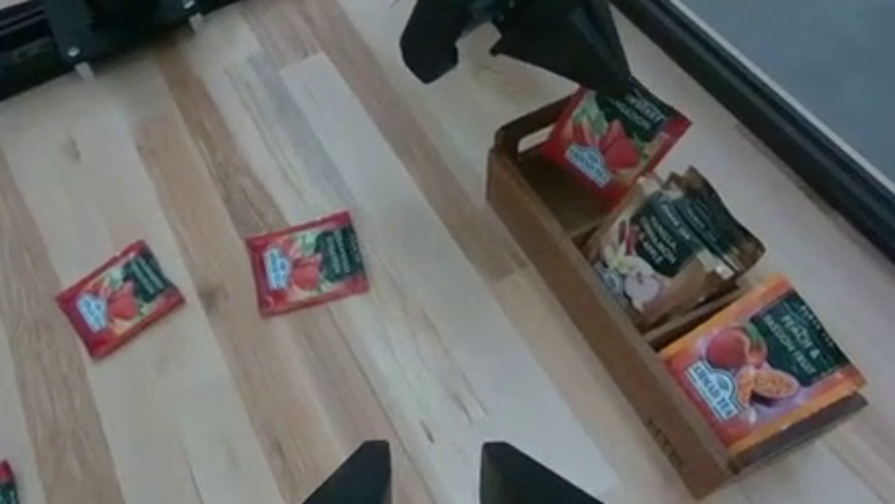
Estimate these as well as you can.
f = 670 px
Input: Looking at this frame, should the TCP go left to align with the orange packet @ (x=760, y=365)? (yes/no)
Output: No.
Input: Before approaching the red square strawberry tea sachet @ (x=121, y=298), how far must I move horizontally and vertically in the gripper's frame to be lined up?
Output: 18.7 centimeters left, then 7.2 centimeters down.
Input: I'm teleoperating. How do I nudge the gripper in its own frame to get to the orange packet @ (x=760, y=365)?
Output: 18.3 centimeters right, then 6.8 centimeters down, then 21.2 centimeters forward.
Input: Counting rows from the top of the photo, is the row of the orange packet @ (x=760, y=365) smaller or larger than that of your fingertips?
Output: Smaller.
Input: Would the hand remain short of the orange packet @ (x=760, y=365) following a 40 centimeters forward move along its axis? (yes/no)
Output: No.
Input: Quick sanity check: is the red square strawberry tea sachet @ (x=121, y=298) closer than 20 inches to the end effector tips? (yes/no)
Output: Yes.
